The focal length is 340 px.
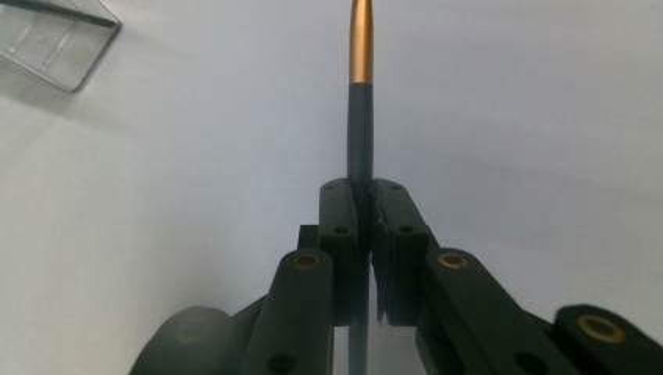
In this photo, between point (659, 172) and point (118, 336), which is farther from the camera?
point (118, 336)

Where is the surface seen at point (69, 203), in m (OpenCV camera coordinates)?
(-0.143, 0.009, 0.185)

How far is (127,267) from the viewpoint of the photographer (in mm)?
164

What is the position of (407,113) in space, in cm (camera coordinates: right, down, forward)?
(3.4, -3.3, 15.3)

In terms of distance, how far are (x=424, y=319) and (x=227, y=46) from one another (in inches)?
7.09

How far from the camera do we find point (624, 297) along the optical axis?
112mm

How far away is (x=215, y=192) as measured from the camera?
0.17m

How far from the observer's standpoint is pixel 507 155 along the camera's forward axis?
0.445ft

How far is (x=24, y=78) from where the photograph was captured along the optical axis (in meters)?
0.23

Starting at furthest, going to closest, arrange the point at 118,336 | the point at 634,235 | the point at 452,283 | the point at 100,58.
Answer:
1. the point at 100,58
2. the point at 118,336
3. the point at 634,235
4. the point at 452,283

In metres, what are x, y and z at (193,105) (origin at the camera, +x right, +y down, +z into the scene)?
(-0.075, -0.045, 0.185)

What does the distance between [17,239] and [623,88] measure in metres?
0.30

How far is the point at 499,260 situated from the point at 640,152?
0.07 meters

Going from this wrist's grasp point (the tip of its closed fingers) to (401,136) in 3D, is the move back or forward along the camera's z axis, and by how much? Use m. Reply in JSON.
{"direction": "forward", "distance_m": 0.037}

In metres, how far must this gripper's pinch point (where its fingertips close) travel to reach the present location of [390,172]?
0.04

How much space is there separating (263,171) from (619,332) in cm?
13.7

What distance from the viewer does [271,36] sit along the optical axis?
0.19 meters

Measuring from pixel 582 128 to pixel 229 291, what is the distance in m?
0.16

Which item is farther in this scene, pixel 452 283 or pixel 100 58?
pixel 100 58

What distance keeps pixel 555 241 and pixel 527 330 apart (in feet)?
0.30

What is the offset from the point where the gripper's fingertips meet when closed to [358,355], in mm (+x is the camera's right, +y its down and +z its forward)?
(-1, 41, -16)

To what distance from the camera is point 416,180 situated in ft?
0.47

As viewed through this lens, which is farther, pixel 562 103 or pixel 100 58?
pixel 100 58

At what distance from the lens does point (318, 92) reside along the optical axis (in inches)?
6.60

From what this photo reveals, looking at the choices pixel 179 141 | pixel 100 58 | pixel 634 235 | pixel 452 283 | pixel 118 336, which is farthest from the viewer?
pixel 100 58

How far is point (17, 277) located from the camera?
17.8cm

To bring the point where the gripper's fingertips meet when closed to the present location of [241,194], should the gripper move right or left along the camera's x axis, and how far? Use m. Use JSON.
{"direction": "left", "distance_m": 0.051}
